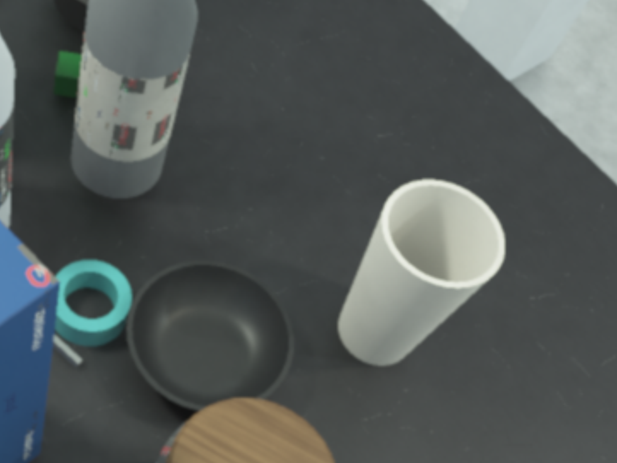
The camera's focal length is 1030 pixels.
[request] How far does the camera sit from the cube at (67, 74)? I need it in meters. Answer in a sentence.
[reply] I'd say 0.669 m.
[request] Not the pixel distance, the real one: how far is pixel (72, 371) from the cube at (67, 74)? I need it in meters. Tell me briefly.
[reply] Estimated: 0.206 m.
[request] Find the real distance, not the image one, between pixel (197, 296) and the cup at (434, 246). I need it in meters. Tell me briefly.
[reply] Approximately 0.142 m.
